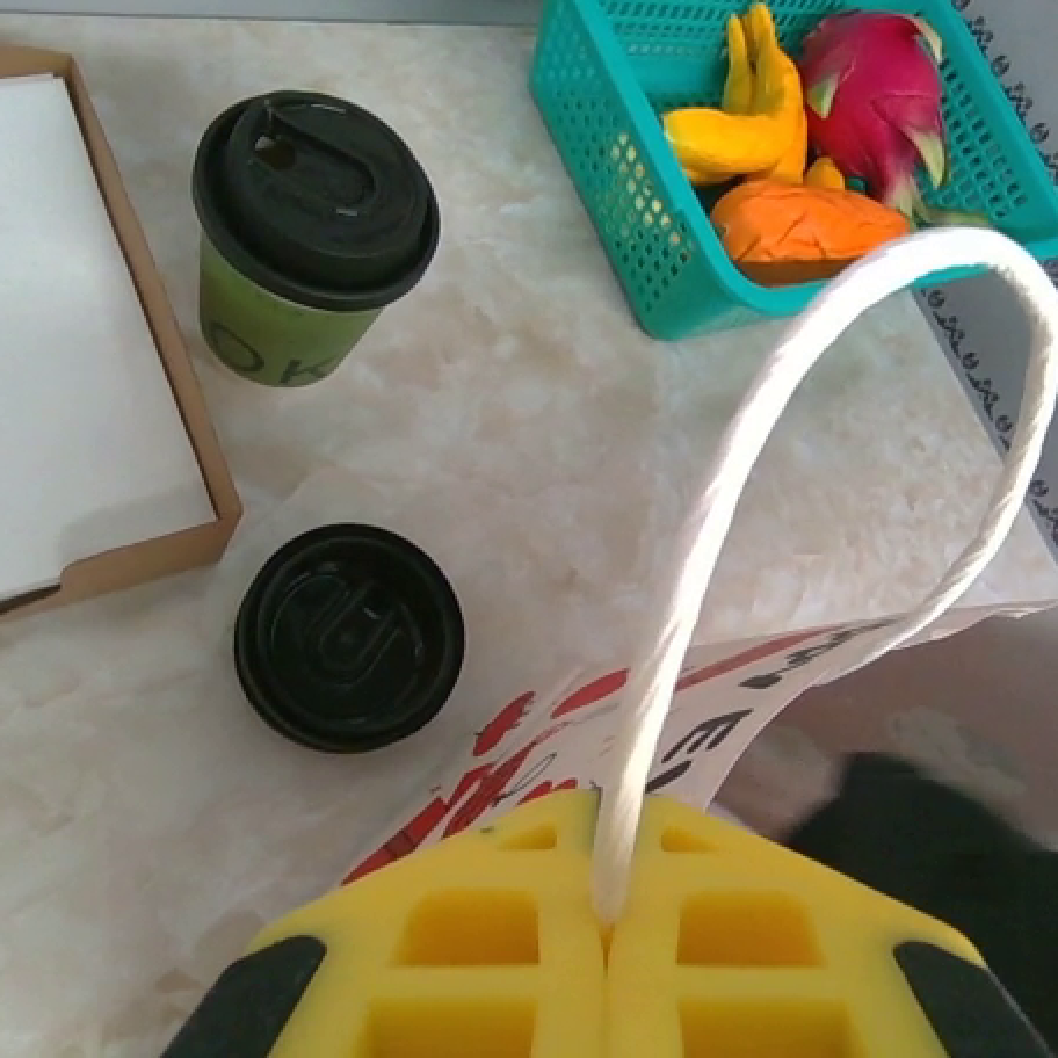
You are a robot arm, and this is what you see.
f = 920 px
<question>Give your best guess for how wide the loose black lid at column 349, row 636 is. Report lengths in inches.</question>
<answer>3.5</answer>
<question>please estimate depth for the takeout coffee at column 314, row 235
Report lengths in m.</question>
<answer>0.315</answer>
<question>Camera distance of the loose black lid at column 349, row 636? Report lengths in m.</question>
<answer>0.374</answer>
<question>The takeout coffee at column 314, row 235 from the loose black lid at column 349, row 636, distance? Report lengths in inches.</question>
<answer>6.2</answer>
